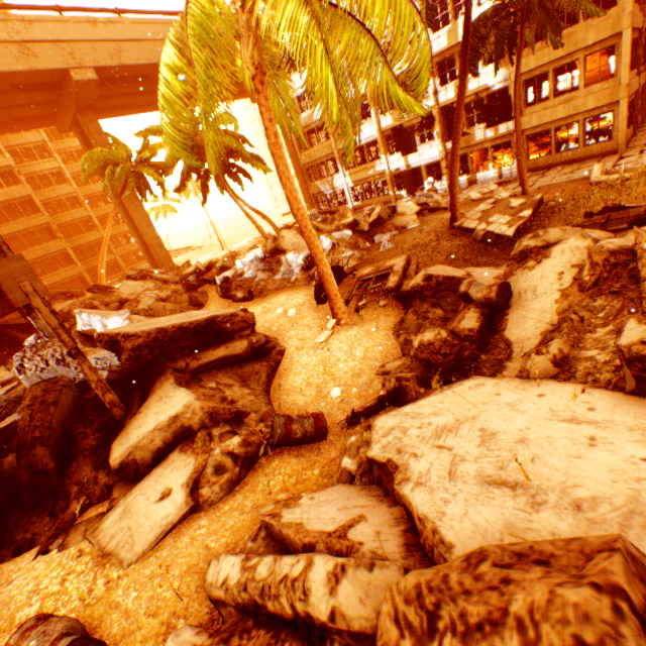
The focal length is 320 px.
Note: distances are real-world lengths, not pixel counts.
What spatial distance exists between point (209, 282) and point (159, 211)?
50.0 m

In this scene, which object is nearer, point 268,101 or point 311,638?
point 311,638

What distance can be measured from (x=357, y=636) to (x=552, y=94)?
26.2 m

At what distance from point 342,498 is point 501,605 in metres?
2.91

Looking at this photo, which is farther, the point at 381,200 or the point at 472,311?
the point at 381,200

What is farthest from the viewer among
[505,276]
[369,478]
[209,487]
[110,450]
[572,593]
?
[505,276]

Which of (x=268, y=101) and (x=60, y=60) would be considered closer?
(x=268, y=101)

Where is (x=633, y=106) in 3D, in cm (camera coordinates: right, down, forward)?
(1925, -1343, 2003)

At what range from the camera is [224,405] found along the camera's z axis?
19.5 ft

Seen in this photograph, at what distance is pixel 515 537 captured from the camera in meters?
2.37

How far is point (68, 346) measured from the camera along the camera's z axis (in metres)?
5.27

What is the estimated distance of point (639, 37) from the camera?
61.5 feet

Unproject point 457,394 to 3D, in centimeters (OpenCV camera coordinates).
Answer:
(197, 104, 472)

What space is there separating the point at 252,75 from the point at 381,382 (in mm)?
6118

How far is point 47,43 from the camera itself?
2194 centimetres

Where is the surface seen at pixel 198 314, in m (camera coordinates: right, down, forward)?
(-3.30, -0.23, 8.55)

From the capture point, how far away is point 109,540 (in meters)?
4.40

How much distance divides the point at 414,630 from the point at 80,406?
7.74 meters

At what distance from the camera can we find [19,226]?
112 ft

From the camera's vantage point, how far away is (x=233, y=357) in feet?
25.7

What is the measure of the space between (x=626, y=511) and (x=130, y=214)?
36693 millimetres

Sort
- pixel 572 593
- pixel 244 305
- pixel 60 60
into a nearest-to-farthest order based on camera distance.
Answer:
pixel 572 593 < pixel 244 305 < pixel 60 60

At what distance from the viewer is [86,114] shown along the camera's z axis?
26.7 meters
